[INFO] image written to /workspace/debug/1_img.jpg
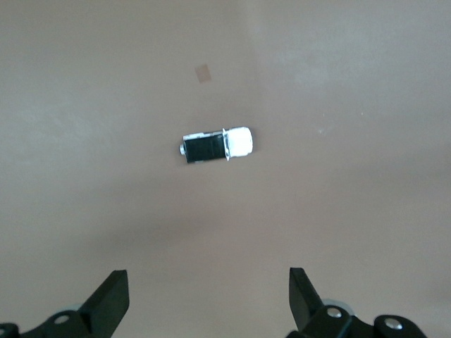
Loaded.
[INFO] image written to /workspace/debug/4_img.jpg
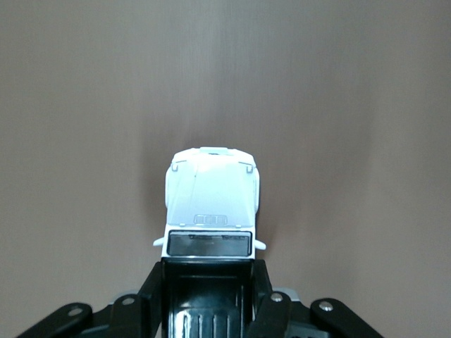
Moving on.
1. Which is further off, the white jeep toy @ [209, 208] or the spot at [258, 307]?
The white jeep toy @ [209, 208]
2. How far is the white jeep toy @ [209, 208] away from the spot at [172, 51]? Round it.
0.10 m
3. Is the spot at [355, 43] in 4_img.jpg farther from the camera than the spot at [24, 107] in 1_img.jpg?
No
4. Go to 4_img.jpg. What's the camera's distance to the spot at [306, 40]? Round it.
0.16 m
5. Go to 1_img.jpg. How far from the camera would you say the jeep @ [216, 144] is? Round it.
0.49 m
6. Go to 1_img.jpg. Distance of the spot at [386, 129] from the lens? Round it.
0.52 m
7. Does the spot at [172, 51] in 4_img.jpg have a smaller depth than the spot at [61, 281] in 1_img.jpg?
Yes
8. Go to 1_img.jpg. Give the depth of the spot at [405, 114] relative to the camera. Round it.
0.51 m
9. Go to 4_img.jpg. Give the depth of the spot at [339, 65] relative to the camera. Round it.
0.16 m
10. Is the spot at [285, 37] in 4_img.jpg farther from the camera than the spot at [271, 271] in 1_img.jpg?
No
